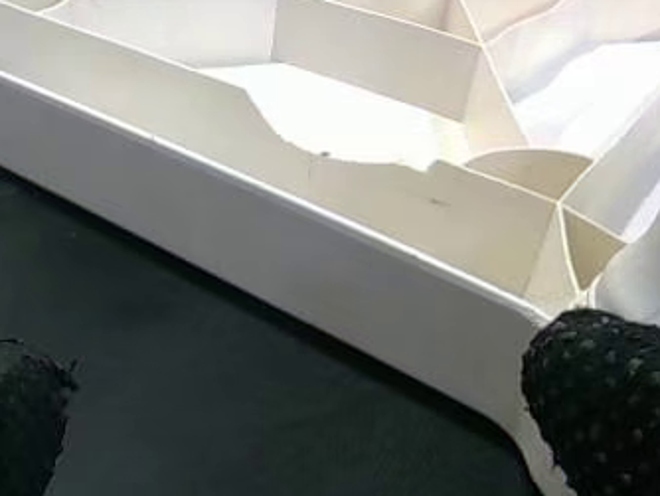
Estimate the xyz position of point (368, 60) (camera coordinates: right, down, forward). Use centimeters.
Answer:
(1.6, -8.0, 34.7)

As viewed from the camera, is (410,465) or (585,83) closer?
(410,465)

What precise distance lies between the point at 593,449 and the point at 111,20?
0.284m

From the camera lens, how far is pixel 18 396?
8.3 cm

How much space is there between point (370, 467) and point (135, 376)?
60mm

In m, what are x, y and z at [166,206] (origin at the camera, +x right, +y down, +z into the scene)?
(-0.045, -0.012, 0.221)

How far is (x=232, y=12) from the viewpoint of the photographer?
0.350 m

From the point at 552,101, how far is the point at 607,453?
0.274 meters

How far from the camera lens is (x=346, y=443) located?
18.1 centimetres

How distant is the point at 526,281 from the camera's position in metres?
0.201

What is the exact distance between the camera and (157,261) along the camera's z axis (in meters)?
0.230

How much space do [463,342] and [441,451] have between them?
0.026 m

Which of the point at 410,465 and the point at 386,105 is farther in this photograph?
the point at 386,105

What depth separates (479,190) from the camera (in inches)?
7.86

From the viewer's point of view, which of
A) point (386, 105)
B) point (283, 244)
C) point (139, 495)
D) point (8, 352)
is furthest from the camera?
point (386, 105)

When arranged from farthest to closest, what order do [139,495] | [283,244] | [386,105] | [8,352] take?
[386,105], [283,244], [139,495], [8,352]

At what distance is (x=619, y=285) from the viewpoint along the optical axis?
16.9cm

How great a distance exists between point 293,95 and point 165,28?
0.200 ft

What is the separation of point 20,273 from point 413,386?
0.111 m

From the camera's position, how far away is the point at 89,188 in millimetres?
237

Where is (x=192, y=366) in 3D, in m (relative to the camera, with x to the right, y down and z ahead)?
(-0.034, 0.029, 0.195)

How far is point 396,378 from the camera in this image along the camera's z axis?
20.1cm

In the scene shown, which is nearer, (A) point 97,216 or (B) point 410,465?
(B) point 410,465
